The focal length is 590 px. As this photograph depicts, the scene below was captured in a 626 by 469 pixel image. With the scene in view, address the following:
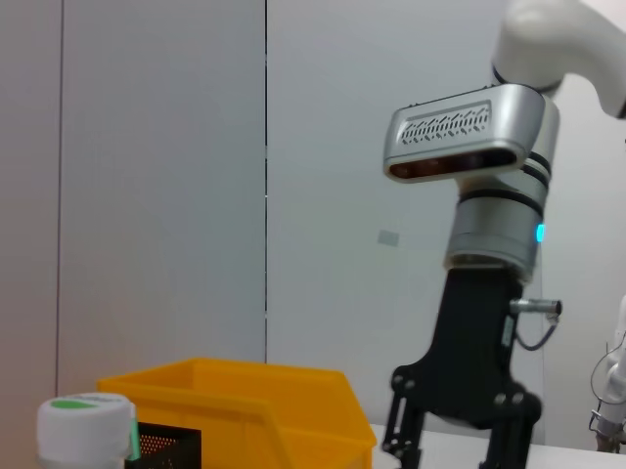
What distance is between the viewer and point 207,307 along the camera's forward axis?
0.78 metres

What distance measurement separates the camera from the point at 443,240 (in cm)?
83.4

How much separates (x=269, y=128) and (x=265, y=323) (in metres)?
0.31

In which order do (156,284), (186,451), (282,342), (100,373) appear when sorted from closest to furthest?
(186,451) → (100,373) → (156,284) → (282,342)

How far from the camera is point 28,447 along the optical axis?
0.54m

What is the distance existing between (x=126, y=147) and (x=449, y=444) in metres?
0.53

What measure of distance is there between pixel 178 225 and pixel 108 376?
201 millimetres

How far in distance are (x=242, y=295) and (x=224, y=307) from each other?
0.05 m

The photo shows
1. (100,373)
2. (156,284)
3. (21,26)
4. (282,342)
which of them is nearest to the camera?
(21,26)

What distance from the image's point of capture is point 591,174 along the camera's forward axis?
2123 mm

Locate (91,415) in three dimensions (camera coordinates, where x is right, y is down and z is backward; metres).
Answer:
(-0.073, 0.060, -0.203)

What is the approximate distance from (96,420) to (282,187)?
73.8cm

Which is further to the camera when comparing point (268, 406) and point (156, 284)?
point (156, 284)

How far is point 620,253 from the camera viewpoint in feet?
6.84

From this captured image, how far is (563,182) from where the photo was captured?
215.8 cm

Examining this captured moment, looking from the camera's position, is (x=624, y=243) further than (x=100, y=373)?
Yes

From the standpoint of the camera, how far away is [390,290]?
0.86 metres

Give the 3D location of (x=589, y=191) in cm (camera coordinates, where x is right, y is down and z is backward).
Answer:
(99.8, -16.4, -212.3)

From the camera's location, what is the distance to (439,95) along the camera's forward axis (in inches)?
33.31

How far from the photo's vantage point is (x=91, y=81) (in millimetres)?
618

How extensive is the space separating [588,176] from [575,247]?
25.7cm

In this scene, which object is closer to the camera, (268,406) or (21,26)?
(268,406)

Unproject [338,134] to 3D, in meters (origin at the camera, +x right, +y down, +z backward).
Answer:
(0.049, -0.156, -0.899)
